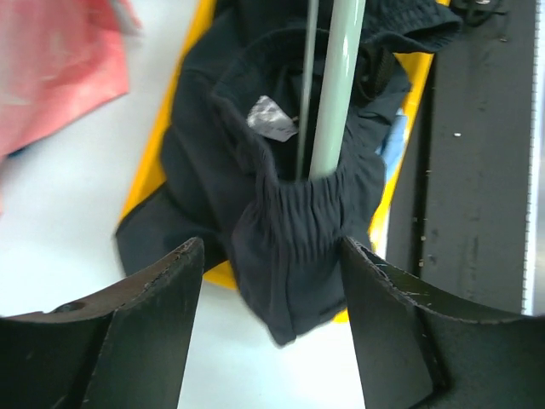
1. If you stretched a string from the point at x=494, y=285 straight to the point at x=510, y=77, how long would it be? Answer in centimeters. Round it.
25 cm.
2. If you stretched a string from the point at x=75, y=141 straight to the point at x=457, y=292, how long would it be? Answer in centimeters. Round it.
48 cm.
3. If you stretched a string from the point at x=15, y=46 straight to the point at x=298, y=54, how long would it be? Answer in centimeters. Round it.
24 cm.
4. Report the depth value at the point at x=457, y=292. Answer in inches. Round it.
15 in.
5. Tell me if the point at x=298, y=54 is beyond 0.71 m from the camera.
No.
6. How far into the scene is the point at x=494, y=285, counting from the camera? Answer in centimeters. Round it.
37 cm.
